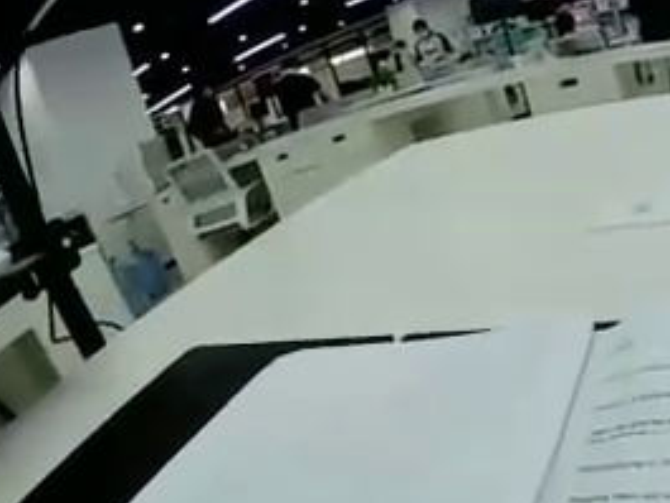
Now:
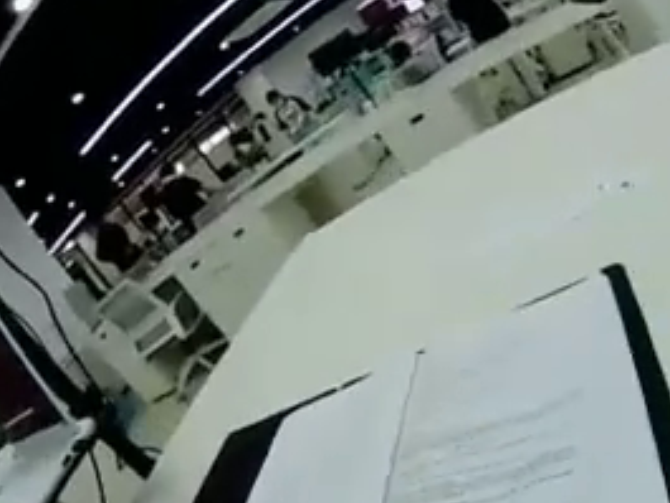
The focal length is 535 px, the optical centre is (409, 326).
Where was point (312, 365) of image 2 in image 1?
[363, 283]
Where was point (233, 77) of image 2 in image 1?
[386, 0]
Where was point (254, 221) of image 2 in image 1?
[357, 131]
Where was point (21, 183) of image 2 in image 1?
[139, 28]
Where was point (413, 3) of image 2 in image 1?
out of view
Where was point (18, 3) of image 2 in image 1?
out of view
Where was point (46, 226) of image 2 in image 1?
[153, 82]
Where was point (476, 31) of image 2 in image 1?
[645, 31]
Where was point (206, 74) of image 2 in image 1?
out of view
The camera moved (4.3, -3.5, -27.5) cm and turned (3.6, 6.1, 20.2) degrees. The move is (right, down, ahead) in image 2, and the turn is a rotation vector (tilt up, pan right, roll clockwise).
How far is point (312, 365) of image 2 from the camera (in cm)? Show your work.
Match in image 1: (363, 283)
Lens distortion: small
Without the rotation = (363, 283) rotated by (-3.6, -6.1, -20.2) degrees = (300, 344)
Shift in y = 344 - 365 = -21 px
Pixels from centre = 344 - 326 = 18 px
Depth = (focal length * move down - pixels from centre * move ahead) / shift = (535 * (-3.5) - 18 * (-27.5)) / (-21) = (-1872.5 - (-495)) / (-21) = -1377.5 / (-21) = 65.6 cm
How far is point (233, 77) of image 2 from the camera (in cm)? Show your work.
Match in image 1: (386, 0)
Lens distortion: too large to triangulate
Depth by eye ~ 568.4 cm
